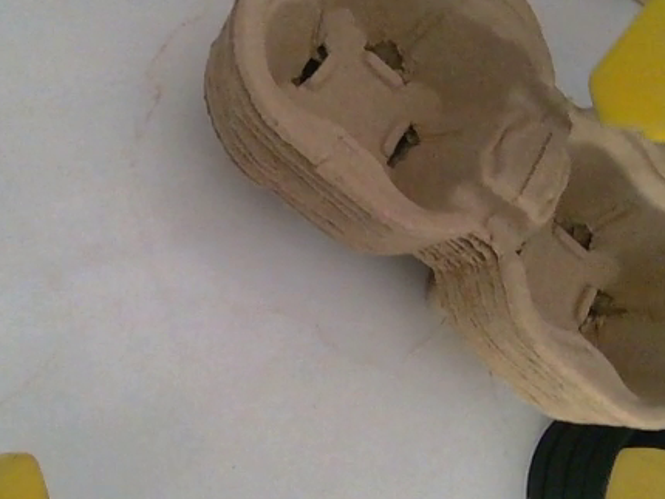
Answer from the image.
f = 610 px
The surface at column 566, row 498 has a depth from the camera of 10 inches.
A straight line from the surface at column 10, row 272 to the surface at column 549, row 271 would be 8 inches long.
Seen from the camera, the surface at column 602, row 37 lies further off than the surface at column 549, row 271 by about 4 inches.
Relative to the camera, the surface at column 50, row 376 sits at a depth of 8 inches.
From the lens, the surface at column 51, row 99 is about 9 inches away.
